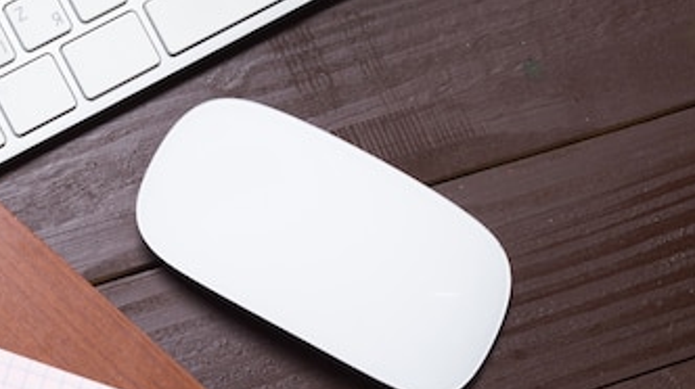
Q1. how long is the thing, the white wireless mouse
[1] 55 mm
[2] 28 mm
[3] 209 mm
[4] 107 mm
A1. 4

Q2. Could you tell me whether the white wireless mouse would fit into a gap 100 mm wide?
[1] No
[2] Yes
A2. 2

